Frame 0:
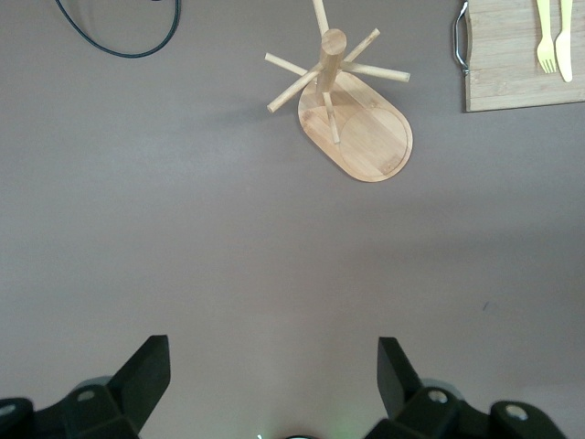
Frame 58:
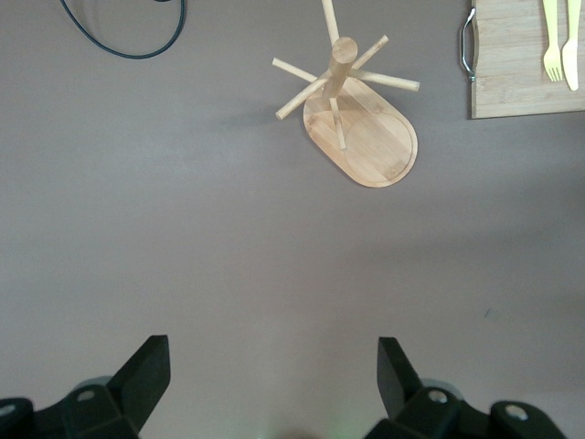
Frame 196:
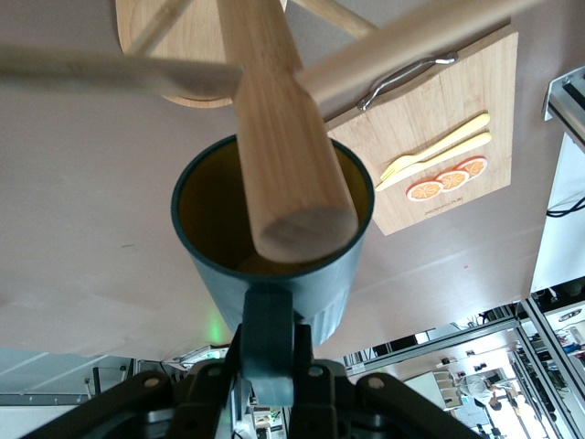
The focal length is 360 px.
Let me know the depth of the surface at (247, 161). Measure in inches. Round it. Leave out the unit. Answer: 3
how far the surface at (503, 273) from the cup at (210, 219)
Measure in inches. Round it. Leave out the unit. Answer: 46
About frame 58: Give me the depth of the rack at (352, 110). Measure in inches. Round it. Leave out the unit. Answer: 24
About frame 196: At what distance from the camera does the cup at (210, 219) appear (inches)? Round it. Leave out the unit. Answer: 7
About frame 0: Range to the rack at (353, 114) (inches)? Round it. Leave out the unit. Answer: 24
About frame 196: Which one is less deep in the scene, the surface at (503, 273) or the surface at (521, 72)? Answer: surface at (521, 72)
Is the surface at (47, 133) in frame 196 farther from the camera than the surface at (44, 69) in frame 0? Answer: no
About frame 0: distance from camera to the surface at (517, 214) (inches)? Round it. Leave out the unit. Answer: 25
